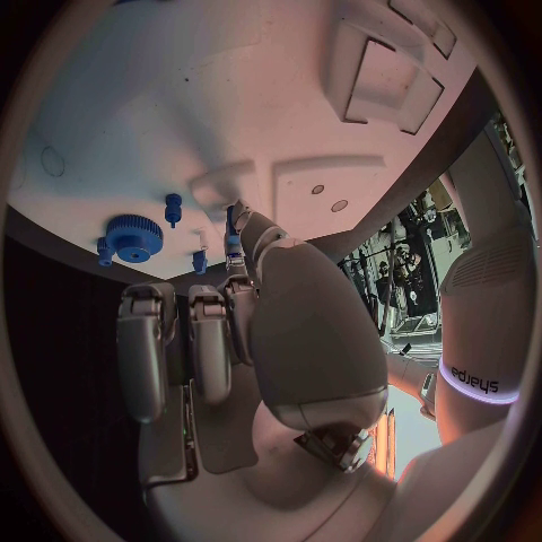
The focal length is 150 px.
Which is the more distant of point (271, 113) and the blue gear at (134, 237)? the blue gear at (134, 237)
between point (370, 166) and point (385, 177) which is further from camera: That's point (385, 177).
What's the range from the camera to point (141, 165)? Estimated at 69 mm.
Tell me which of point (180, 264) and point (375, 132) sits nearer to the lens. Point (375, 132) sits closer.
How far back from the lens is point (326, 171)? Depth: 112 mm.
